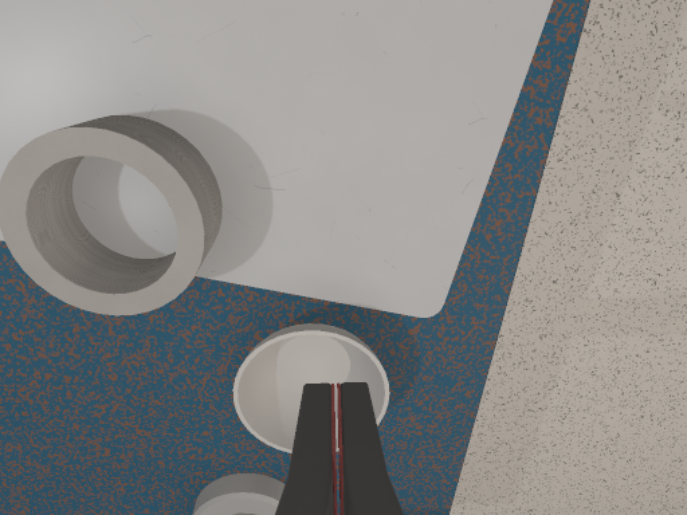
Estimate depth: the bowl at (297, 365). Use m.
0.335 meters
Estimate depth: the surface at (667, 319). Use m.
1.094 meters
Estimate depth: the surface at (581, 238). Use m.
1.001 meters
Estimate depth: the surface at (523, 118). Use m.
0.276 meters
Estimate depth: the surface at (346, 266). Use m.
0.308 meters
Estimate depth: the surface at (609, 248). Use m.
1.014 meters
